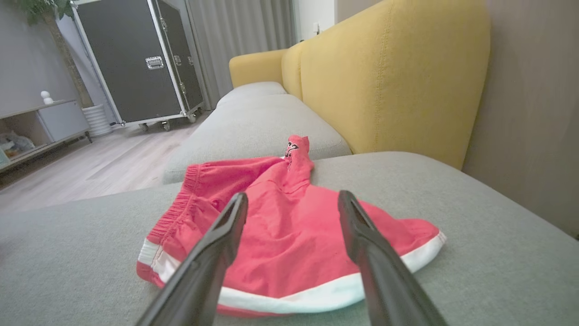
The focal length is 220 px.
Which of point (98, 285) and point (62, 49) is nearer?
point (98, 285)

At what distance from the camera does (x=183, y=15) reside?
287.4 cm

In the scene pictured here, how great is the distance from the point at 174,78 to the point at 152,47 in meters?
0.32

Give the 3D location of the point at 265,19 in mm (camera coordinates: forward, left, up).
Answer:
(3004, 331, 2207)

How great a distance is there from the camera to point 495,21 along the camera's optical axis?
49.4cm

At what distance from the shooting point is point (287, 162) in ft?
1.23

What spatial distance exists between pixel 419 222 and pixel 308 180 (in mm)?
157

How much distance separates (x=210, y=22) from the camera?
2947mm

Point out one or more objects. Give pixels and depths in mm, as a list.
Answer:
- black wheeled flight case [140,59]: 2116 mm

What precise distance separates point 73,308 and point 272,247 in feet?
0.63

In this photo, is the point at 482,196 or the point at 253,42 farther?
the point at 253,42

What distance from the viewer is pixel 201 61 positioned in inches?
123.33

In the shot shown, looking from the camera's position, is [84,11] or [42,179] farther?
[84,11]

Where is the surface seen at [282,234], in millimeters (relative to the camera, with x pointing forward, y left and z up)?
(236, 7, -56)

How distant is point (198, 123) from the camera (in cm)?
264.9

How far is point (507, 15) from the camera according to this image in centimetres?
46.6

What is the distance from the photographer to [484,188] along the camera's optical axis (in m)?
0.33

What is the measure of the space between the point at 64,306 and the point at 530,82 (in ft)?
2.75
